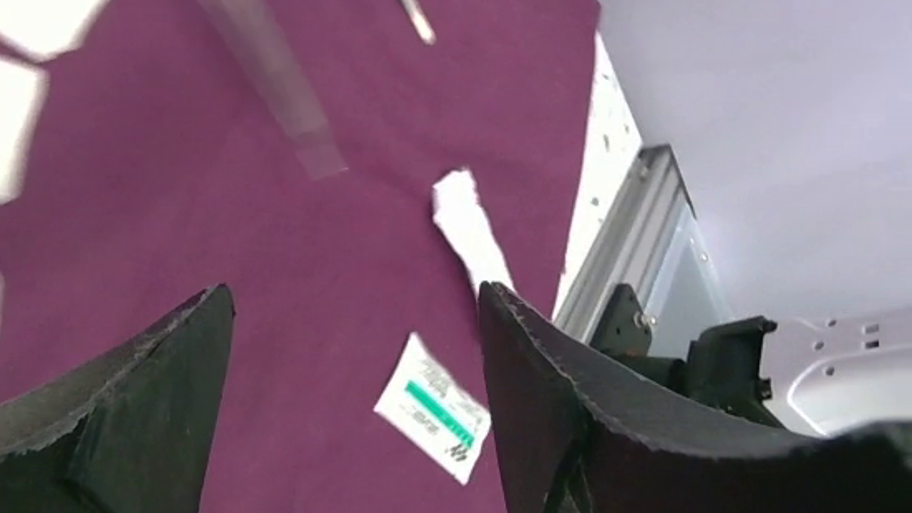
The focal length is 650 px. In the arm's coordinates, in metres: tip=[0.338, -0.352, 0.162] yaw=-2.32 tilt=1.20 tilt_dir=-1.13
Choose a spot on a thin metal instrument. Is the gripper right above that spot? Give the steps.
Thin metal instrument: pixel (426, 32)
Spot straight below the gripper: (103, 302)
Offset right in the image ~ 0.189 m
Offset up in the image ~ 0.174 m
Image right, in the arm's axes = (cos(yaw), sin(yaw)) = (cos(-2.32), sin(-2.32)) = (-0.681, -0.732)
Image up, in the arm's axes = (-sin(yaw), cos(yaw)) = (0.732, -0.681)
Move = offset right * image right + offset up * image up = 0.189 * (-0.681, -0.732) + 0.174 * (0.732, -0.681) = (-0.001, -0.257) m
New position = tip + move = (0.338, -0.352) + (-0.001, -0.257) = (0.337, -0.609) m
Distance to move = sqrt((-0.001)**2 + (-0.257)**2) = 0.257 m
Lined up (within 0.02 m)? 0.257 >= 0.02, so no
